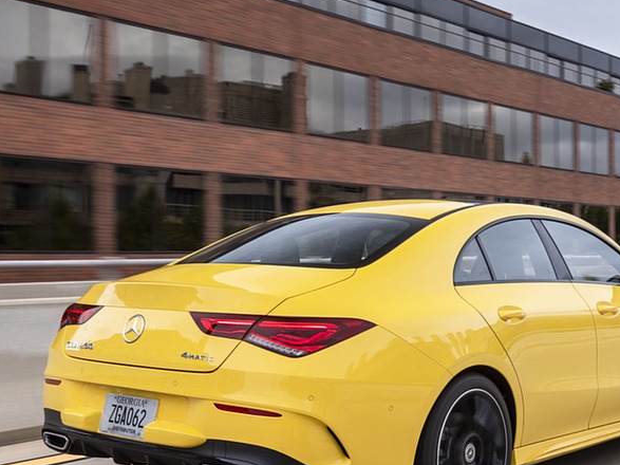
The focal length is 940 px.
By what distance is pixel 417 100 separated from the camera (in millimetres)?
34621

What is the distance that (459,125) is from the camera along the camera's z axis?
36411 mm

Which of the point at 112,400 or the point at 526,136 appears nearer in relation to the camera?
the point at 112,400

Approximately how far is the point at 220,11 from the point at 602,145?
79.7ft

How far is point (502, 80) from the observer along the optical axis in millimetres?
38835

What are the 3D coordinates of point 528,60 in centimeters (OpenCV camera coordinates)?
(948, -743, 4064)

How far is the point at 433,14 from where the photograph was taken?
3876cm

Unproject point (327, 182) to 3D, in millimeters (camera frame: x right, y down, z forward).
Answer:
(592, -1620, 30552)

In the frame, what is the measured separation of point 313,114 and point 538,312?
25933 mm

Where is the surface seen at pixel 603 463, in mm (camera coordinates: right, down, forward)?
(1796, 1410, 5596)

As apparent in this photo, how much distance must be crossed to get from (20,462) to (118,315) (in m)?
2.07

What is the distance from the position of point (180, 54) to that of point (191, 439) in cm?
2386

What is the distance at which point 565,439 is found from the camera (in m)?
4.90

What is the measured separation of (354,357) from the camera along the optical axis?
3.75 m

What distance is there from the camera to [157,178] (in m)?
25.9

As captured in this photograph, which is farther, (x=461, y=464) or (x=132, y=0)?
(x=132, y=0)

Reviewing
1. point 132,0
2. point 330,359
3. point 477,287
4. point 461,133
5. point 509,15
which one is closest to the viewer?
point 330,359

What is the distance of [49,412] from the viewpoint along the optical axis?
4.42 meters

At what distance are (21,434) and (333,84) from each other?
2551 cm

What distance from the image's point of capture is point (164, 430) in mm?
3840

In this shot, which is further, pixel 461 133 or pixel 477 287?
pixel 461 133

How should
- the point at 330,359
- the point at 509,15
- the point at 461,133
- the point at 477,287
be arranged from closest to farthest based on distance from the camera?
the point at 330,359 → the point at 477,287 → the point at 461,133 → the point at 509,15

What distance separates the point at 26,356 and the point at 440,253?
3.64 meters
